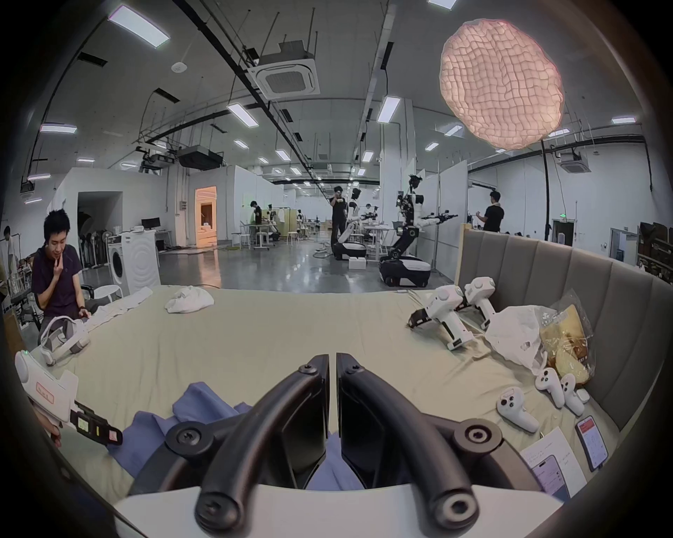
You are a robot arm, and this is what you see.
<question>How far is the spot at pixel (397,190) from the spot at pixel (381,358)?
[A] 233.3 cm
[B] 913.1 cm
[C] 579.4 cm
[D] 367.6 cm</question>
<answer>[C]</answer>
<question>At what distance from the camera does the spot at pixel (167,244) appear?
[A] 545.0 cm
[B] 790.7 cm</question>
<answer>[A]</answer>
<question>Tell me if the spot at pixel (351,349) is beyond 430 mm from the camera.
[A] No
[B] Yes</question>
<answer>[B]</answer>
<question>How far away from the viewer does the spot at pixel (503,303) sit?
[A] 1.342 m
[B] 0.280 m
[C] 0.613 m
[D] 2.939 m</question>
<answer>[C]</answer>
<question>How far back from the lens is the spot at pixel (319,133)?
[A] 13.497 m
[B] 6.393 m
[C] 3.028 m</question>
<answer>[B]</answer>
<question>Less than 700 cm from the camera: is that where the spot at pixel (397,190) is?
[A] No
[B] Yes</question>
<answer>[B]</answer>
